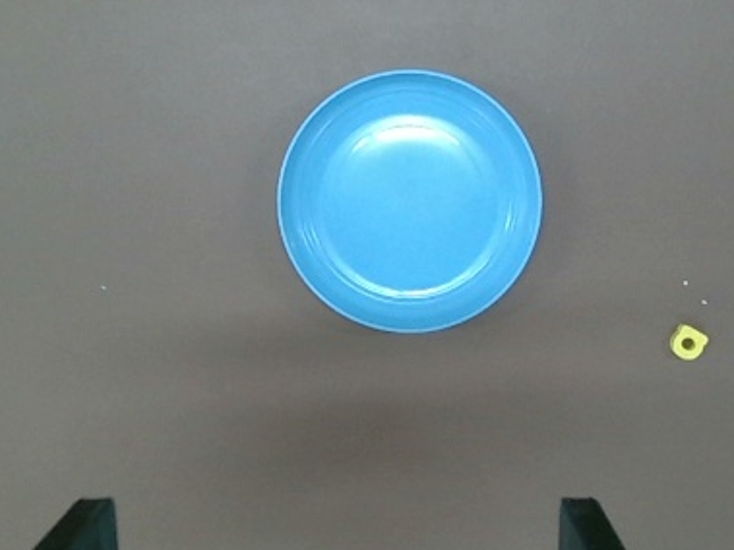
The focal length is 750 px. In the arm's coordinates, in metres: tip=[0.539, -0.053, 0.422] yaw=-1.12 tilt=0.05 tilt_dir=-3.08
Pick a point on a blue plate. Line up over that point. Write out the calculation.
Blue plate: at (411, 200)
Going straight down, the gripper lands at: (386, 236)
Offset right in the picture ≈ 0.020 m
Offset up in the picture ≈ 0.027 m
Picture right, in the arm's axes = (cos(yaw), sin(yaw)) = (cos(-1.12), sin(-1.12)) = (0.436, -0.900)
Picture up, in the arm's axes = (-sin(yaw), cos(yaw)) = (0.900, 0.436)
Move = offset right * picture right + offset up * picture up = 0.020 * (0.436, -0.900) + 0.027 * (0.900, 0.436) = (0.033, -0.006) m
Target = tip + move = (0.539, -0.053) + (0.033, -0.006) = (0.572, -0.059) m
Distance to move = sqrt(0.033^2 + (-0.006)^2) = 0.034 m
Lined up before moving (within 0.02 m)? 0.034 >= 0.02, so no
